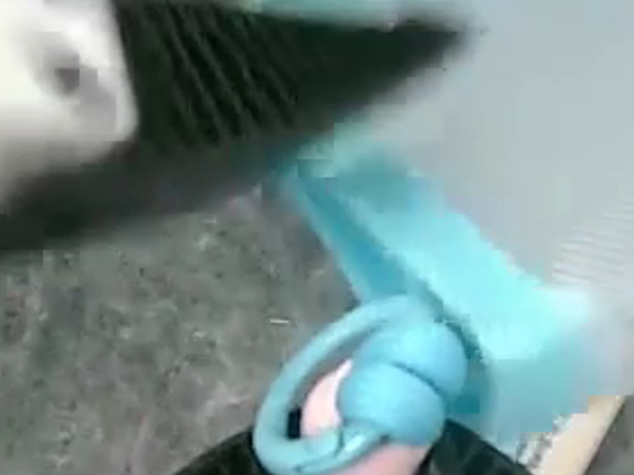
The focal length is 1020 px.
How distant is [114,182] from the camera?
4.04 inches

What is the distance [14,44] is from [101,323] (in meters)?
0.146

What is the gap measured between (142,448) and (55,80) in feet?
0.492

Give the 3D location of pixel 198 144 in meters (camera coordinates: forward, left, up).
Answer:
(0.110, 0.012, 0.010)

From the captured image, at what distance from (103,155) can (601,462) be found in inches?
6.88

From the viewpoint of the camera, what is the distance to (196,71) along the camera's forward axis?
0.374 feet

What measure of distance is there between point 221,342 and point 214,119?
13.2cm

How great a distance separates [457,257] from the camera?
154mm

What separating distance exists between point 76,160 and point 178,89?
0.67 inches

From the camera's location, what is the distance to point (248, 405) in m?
0.237

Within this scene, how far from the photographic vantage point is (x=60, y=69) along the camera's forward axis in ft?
0.334

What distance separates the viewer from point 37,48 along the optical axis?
0.100 meters

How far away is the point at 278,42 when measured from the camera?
4.84 inches

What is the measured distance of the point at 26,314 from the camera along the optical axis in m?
0.239

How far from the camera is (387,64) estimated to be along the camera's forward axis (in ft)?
0.435

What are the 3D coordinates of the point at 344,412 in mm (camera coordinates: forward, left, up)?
(119, -3, -20)

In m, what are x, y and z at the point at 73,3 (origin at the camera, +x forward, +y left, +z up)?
(0.107, 0.024, 0.023)
